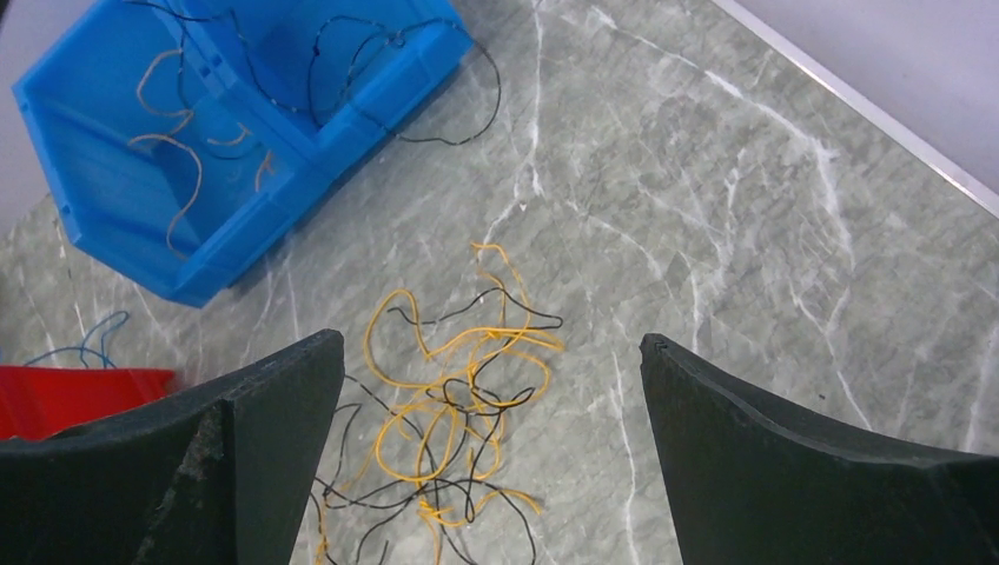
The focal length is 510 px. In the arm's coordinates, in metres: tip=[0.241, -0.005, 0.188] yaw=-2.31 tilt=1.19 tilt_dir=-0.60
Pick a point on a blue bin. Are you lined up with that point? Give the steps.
Blue bin: pixel (123, 188)
Where the gripper would land, going straight down: (600, 392)
Offset right in the image ≈ -0.376 m
Offset up in the image ≈ 0.171 m
Image right, in the arm's axes = (cos(yaw), sin(yaw)) = (cos(-2.31), sin(-2.31)) = (-0.674, -0.739)
Image up, in the arm's axes = (-sin(yaw), cos(yaw)) = (0.739, -0.674)
Move = offset right × image right + offset up × image up = -0.376 × (-0.674, -0.739) + 0.171 × (0.739, -0.674) = (0.380, 0.163) m
Goal = tip + move = (0.241, -0.005) + (0.380, 0.163) = (0.621, 0.158) m
Length of the move = √(0.380² + 0.163²) = 0.413 m
Lined up (within 0.02 m)? 0.413 ≥ 0.02, so no
